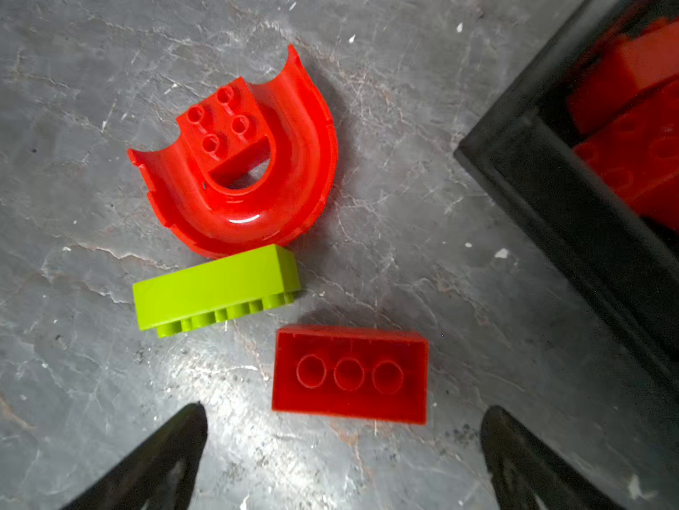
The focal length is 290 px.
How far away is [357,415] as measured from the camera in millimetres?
115

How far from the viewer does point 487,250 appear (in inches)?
5.47

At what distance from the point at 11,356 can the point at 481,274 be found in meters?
0.253

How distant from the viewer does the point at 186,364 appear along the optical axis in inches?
5.87

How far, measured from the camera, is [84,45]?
17.3 cm

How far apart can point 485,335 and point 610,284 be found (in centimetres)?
5.2

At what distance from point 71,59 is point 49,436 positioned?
7.84 inches

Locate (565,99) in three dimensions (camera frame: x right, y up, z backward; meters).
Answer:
(0.111, 0.071, -0.137)

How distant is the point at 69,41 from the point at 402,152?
208 millimetres

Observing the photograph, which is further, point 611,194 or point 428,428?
point 428,428

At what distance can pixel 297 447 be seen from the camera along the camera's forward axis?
0.459 ft

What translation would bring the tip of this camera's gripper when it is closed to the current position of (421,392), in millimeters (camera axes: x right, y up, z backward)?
(32, -2, -21)

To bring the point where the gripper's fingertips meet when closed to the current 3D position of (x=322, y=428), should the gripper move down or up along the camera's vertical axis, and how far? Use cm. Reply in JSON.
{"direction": "down", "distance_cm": 2.9}

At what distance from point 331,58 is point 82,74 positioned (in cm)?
14.7

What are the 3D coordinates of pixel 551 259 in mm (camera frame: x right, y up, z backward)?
(85, -2, -113)

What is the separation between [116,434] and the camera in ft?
0.490

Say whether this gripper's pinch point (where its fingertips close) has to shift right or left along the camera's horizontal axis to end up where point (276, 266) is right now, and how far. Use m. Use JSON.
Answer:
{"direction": "left", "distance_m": 0.027}

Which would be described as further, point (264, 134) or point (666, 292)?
point (264, 134)

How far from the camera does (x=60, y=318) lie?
6.23 inches

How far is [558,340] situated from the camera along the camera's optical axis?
132 mm

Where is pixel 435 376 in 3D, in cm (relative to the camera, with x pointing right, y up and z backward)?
(4.6, -5.5, -13.7)

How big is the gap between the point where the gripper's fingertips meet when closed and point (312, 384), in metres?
0.029

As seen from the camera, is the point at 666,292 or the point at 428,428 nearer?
the point at 666,292

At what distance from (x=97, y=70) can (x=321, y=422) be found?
224 millimetres

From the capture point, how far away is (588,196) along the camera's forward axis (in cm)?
9.4
